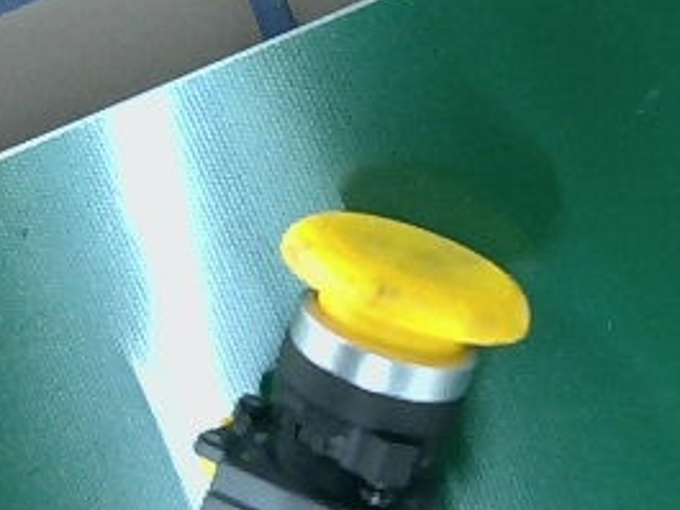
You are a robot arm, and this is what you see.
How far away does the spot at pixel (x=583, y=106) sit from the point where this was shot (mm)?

The spot at pixel (x=583, y=106) sits about 186 millimetres away.

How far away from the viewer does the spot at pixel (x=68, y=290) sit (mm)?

Approximately 211 millimetres.

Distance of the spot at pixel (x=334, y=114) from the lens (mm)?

The camera is 195 millimetres from the spot at pixel (x=334, y=114).

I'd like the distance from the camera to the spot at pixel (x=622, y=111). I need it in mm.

Looks like 185 millimetres.

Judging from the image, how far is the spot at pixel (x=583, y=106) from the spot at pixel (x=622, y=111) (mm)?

approx 6 millimetres

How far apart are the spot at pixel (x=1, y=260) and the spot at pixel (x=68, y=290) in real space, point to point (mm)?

I get 13 millimetres.

